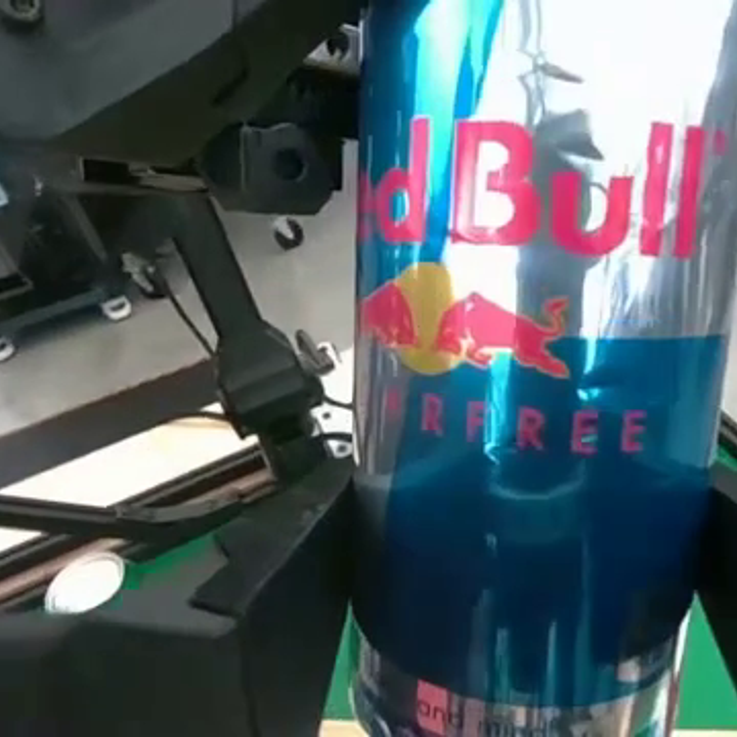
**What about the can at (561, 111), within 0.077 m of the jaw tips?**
Yep

